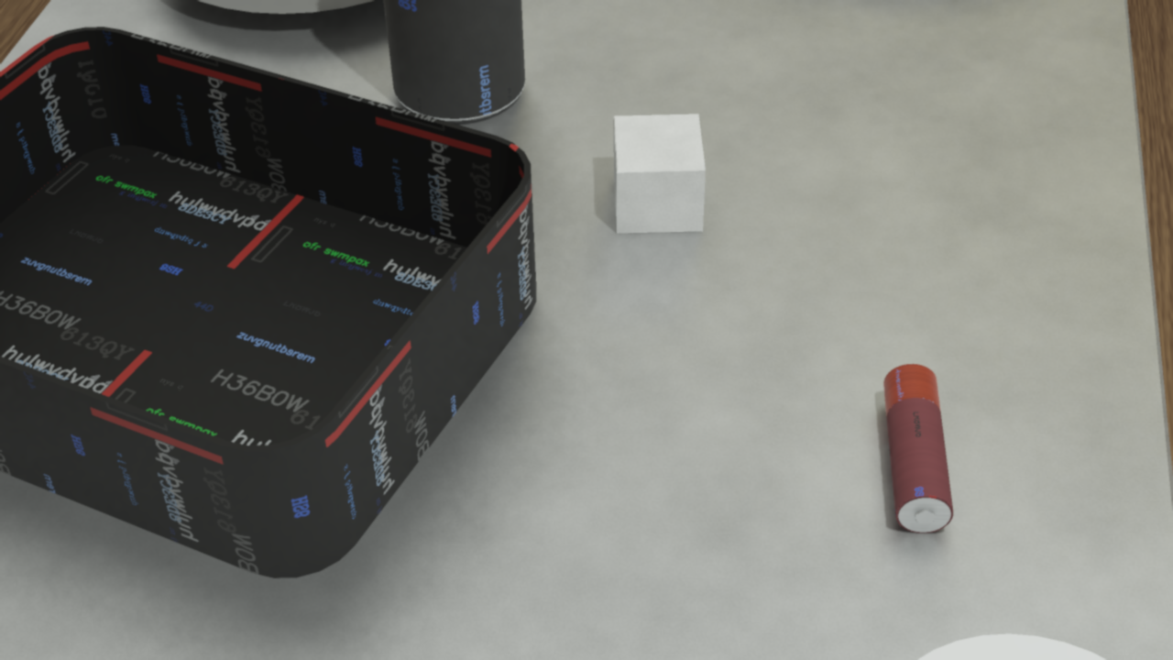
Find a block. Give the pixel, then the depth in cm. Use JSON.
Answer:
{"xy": [659, 173], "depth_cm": 73.0}

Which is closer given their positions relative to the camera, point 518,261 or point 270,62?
point 518,261

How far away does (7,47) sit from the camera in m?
2.087

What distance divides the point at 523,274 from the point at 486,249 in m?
0.045

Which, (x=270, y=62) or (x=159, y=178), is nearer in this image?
(x=159, y=178)

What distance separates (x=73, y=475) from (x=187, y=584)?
2.48 inches

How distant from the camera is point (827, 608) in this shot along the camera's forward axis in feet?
1.956

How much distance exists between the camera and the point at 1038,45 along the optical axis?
86.0 cm

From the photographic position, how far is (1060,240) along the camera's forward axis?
74.4cm

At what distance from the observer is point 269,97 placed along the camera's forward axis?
0.738 metres

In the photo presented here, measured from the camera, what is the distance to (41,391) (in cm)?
59.8

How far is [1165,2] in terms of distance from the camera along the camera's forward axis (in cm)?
212.4

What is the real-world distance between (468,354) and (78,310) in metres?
0.179

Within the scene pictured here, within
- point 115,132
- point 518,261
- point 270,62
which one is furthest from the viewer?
point 270,62

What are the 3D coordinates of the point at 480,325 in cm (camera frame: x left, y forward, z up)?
(4.2, 66.8, 0.2)

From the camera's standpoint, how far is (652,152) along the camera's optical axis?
0.739 metres

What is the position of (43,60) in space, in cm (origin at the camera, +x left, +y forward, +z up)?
(24.5, 75.4, 12.2)

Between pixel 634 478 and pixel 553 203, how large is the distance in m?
0.175
